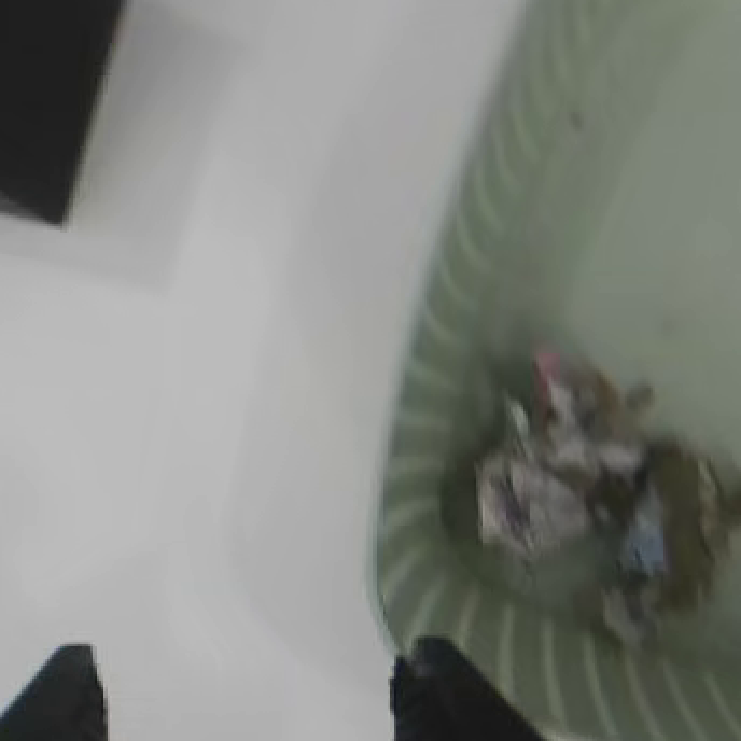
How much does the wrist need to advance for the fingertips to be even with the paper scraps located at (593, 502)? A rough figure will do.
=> 13cm
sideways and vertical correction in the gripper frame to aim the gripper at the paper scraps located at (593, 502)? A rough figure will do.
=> right by 9cm, down by 5cm
